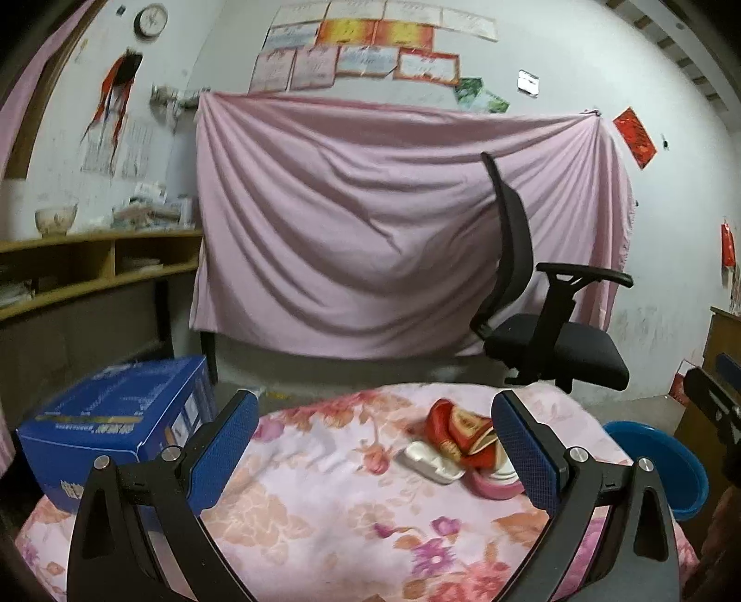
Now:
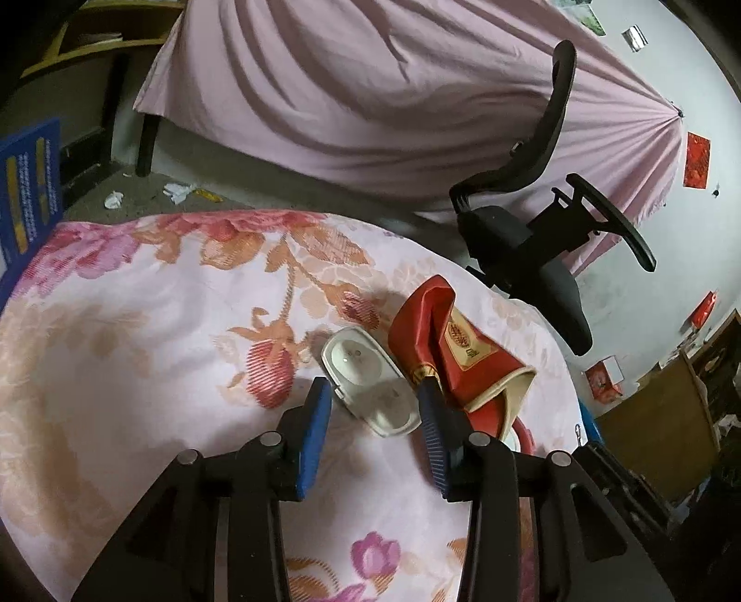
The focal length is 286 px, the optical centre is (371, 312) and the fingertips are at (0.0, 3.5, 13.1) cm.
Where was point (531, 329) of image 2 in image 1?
[535, 397]
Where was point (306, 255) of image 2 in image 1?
[378, 411]
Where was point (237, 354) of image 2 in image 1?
[358, 459]
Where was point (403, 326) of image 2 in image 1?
[429, 429]
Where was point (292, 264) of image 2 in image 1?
[373, 417]
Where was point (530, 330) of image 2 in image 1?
[535, 399]
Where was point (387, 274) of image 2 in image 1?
[425, 407]
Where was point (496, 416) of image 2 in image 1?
[492, 455]
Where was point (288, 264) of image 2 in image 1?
[371, 418]
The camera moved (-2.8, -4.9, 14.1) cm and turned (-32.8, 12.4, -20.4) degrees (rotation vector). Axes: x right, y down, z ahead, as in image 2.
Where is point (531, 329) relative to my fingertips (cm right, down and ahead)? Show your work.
Match in image 1: (535, 397)
Lens distortion: large, but it has little effect on this depth
Corrected for the turn = (535, 397) rotated by (32.8, -12.4, 20.4) degrees = (449, 267)
Shift in x = 449 − 531 = -82 px
Pixels from centre = 449 − 371 = 78 px
Depth = (focal length × move right − pixels from centre × move ahead) ÷ shift = (286 × (-2.8) − 78 × 14.1) ÷ (-82) = (-800.8 − 1099.8) ÷ (-82) = -1900.6 ÷ (-82) = 23.2 cm
Right of the camera ≈ 14.7 cm
Down from the camera ≈ 1.5 cm
From the fingertips = (right, down, depth) − fingertips = (14.7, 1.5, 23.2) − (0.0, 3.5, 13.1) = (14.7, -2.0, 10.1) cm
Between the fingers? no
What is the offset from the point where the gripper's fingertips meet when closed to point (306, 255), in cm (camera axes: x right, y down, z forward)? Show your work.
Match in image 1: (378, 411)
Lens distortion: too large to triangulate
Depth ≈ 16.5 cm
Right of the camera ≈ -3.9 cm
Down from the camera ≈ -3.4 cm
From the fingertips = (right, down, depth) − fingertips = (-3.9, -3.4, 16.5) − (0.0, 3.5, 13.1) = (-3.9, -6.9, 3.4) cm
Between the fingers? no
